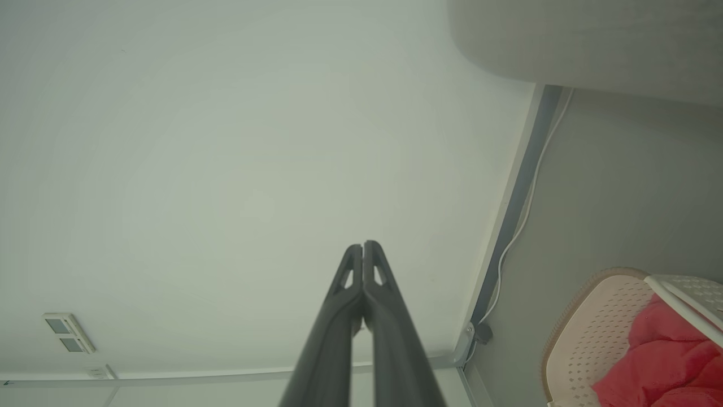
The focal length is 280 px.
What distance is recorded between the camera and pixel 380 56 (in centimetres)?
55.1

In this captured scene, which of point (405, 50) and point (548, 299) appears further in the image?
point (548, 299)

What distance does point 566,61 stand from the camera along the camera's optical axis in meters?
0.224

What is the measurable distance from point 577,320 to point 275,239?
0.647 metres

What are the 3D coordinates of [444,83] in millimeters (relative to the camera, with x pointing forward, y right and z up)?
(591, 181, 298)

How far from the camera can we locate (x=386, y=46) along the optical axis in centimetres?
54.4

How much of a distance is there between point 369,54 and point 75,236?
2.567 feet

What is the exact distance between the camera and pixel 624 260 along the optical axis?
18.79 inches

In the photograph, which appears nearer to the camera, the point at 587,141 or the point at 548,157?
the point at 587,141

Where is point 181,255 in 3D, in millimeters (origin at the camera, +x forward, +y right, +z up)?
(706, -454, -80)

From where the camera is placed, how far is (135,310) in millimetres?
769

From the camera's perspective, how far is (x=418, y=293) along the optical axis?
35.16 inches

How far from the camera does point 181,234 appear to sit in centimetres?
67.8

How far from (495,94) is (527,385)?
0.755 meters

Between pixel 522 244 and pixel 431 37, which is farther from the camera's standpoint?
pixel 522 244

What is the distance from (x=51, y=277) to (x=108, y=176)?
35.9cm

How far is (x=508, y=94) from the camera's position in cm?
61.7

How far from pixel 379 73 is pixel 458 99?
0.186 m

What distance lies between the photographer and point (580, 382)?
0.462 m

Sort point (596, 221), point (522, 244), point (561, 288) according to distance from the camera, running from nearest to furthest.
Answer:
point (596, 221) < point (561, 288) < point (522, 244)

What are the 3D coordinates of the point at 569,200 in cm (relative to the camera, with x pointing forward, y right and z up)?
(60.1, 46.0, 5.0)

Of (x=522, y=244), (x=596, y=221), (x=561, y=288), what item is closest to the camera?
(x=596, y=221)

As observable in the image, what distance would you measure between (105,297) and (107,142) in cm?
44.3
